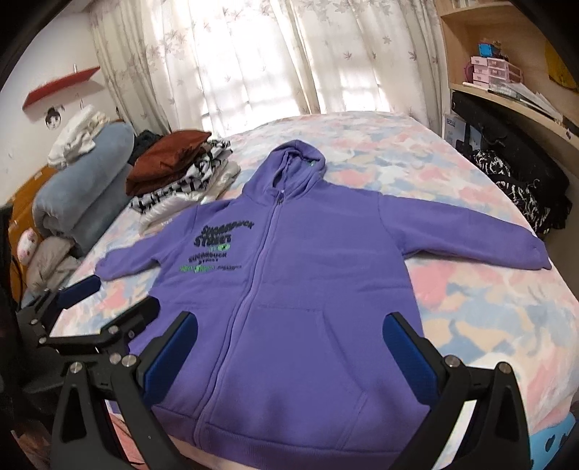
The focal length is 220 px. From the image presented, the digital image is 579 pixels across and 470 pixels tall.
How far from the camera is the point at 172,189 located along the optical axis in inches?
21.68

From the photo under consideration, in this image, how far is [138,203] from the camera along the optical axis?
566 millimetres

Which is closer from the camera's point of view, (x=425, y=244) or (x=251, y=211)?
(x=425, y=244)

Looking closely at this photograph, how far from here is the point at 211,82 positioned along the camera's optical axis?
3.641 ft

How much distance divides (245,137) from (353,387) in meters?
1.246

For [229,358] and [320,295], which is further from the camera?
[320,295]

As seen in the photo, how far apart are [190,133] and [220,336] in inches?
24.56

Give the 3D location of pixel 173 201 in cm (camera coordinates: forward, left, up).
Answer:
(55.5, 33.1, 13.3)

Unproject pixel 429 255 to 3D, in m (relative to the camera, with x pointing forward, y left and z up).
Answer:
(0.334, -0.244, -0.012)

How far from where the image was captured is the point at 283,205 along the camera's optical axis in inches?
20.54

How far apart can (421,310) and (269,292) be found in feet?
0.768

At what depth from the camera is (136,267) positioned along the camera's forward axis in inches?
18.28

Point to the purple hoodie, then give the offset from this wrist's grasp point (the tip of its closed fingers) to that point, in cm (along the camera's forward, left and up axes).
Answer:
(308, 289), offset (20.3, -2.6, -2.6)

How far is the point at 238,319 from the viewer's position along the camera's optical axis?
0.306 metres

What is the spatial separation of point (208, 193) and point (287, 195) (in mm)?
242

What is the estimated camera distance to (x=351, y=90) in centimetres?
110.5

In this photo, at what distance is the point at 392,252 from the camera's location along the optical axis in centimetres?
34.1

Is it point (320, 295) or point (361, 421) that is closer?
point (361, 421)
